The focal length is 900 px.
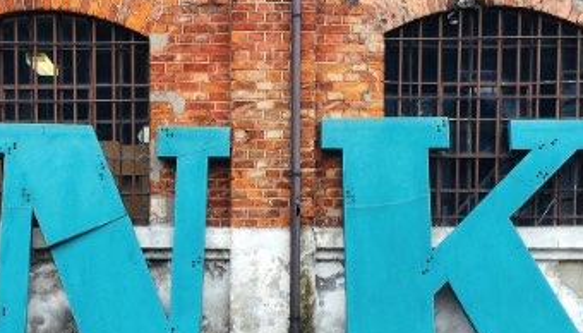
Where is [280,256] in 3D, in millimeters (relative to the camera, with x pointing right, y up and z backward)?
(-105, -793, -7953)

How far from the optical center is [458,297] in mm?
7931

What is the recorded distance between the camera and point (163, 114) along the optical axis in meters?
7.92

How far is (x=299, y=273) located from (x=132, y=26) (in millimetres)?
2616

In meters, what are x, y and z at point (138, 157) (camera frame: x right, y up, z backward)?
(-1.38, 0.09, -7.99)

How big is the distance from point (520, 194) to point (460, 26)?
1.60m

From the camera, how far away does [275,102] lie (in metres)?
7.97

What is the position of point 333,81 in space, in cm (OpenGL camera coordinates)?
(36, 75, -817)

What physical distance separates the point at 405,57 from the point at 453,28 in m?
0.50

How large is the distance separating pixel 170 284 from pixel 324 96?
2151 millimetres

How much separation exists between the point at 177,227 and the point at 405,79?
2.47 m

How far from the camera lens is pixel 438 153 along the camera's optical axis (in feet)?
27.3

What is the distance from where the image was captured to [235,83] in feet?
26.1

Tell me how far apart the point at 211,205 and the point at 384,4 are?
2349 millimetres

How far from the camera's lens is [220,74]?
8.01 m

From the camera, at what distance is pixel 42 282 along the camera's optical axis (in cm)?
773

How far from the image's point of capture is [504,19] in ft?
27.8

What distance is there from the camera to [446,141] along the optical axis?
8.03m
